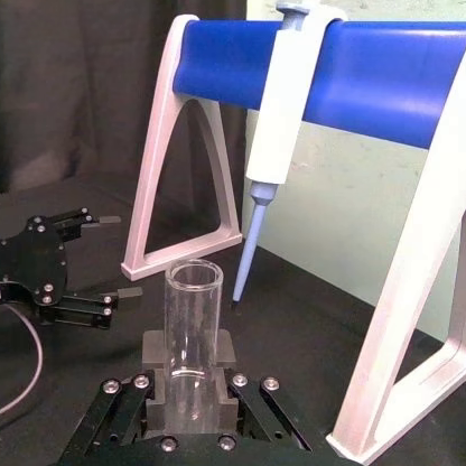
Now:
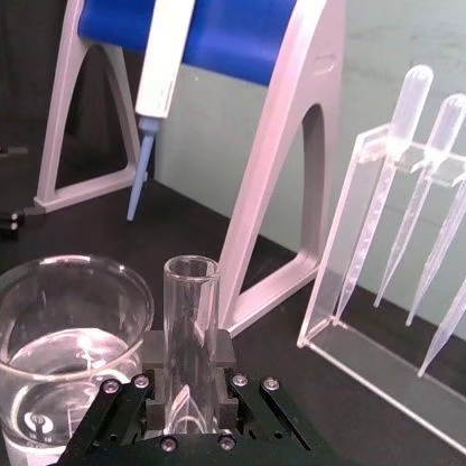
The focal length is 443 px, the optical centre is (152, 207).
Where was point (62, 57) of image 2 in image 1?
[155, 115]
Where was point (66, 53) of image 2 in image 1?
[160, 110]
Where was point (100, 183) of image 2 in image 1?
[191, 246]
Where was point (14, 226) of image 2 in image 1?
[107, 312]
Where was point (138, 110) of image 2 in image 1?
[249, 175]
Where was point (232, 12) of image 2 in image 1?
[370, 60]
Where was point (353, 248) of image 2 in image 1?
out of view
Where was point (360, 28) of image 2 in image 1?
out of view
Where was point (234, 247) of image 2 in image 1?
[379, 347]
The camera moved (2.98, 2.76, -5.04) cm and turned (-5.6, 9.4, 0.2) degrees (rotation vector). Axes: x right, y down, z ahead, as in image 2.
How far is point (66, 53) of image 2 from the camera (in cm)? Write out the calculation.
Match in image 1: (160, 110)
Lens distortion: small
Without the rotation = (160, 110) rotated by (5.6, -9.4, -0.2) degrees = (86, 62)
Disparity in x = 86 - 66 = 20 px
Pixels from centre = 86 - 152 = -66 px
Depth = (focal length · move right - pixels from centre · move ahead) / disparity = (443 · 2.98 - (-66) · (-5.04)) / 20 = (1320.14 - 332.64) / 20 = 987.5 / 20 = 49.4 cm
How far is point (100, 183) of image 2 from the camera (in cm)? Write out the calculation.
Match in image 1: (191, 246)
Lens distortion: small
Without the rotation = (191, 246) rotated by (5.6, -9.4, -0.2) degrees = (118, 202)
Disparity in y = 202 - 183 = 19 px
Pixels from centre = 202 - 207 = -5 px
Depth = (focal length · move down - pixels from centre · move ahead) / disparity = (443 · 2.76 - (-5) · (-5.04)) / 19 = (1222.68 - 25.2) / 19 = 1197.48 / 19 = 63.0 cm
